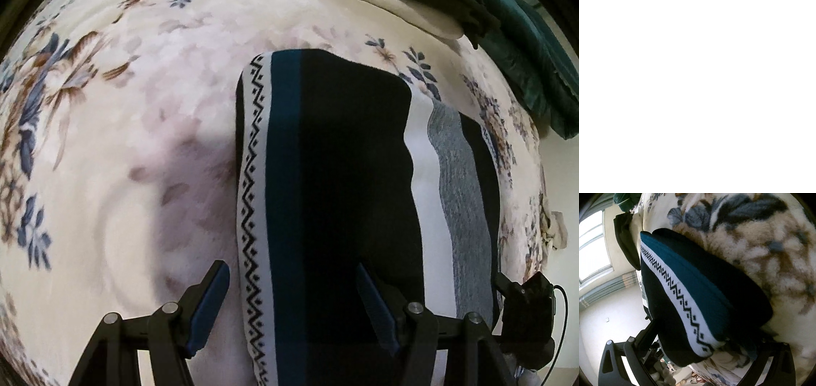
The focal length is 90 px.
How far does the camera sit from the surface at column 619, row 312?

1.29 meters.

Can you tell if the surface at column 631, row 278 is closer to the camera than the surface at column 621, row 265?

No.

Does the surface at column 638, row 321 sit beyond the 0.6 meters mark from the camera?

Yes.

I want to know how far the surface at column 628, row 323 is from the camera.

1.31 meters.

